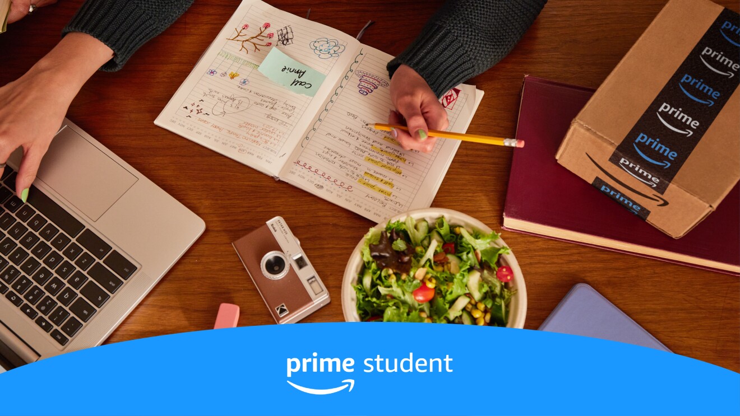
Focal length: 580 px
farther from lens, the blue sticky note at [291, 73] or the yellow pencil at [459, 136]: the blue sticky note
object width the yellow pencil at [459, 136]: 0.6 centimeters
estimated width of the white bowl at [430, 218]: 16.7 centimeters
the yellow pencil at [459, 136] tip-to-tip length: 16.2 centimeters
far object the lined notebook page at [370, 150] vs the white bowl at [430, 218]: the lined notebook page
